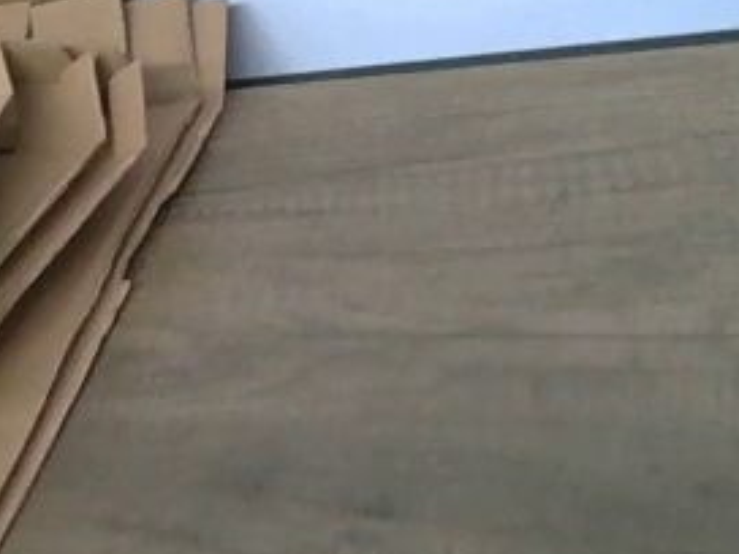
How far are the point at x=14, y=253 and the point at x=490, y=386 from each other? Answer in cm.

19.6 cm.

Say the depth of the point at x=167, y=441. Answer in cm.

36.2 cm.

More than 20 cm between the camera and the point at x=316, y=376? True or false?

True.

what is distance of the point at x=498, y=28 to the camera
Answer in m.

0.528 m.

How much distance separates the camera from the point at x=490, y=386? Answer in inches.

13.9 in.

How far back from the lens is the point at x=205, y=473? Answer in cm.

34.8 cm.

